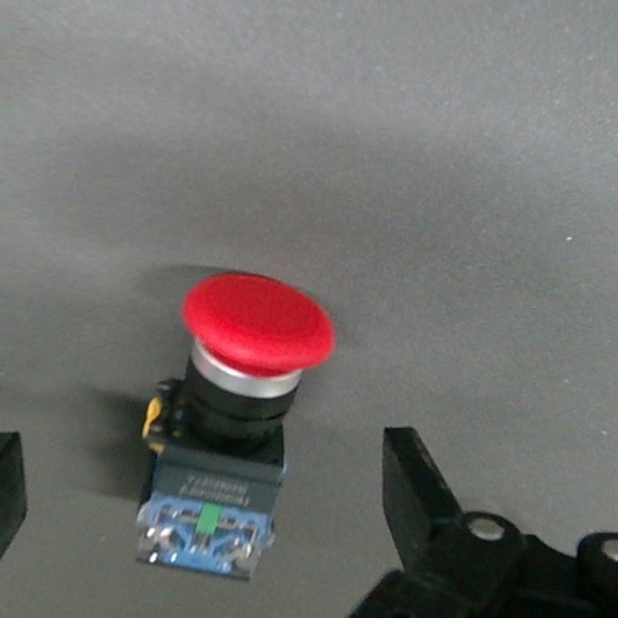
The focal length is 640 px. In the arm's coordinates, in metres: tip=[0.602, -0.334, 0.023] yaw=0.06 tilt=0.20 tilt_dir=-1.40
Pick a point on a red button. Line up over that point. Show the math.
Red button: pixel (241, 407)
Spot straight below the gripper: (206, 471)
Error right in the picture ≈ 0.010 m
Error up in the picture ≈ 0.019 m
Picture right, in the arm's axes = (cos(yaw), sin(yaw)) = (cos(0.06), sin(0.06)) = (0.998, 0.060)
Picture up, in the arm's axes = (-sin(yaw), cos(yaw)) = (-0.060, 0.998)
Move = error right × picture right + error up × picture up = 0.010 × (0.998, 0.060) + 0.019 × (-0.060, 0.998) = (0.009, 0.020) m
Target = tip + move = (0.602, -0.334) + (0.009, 0.020) = (0.611, -0.314) m
Distance to move = √(0.009² + 0.020²) = 0.022 m
Lined up before moving (within 0.02 m)? 0.022 ≥ 0.02, so no
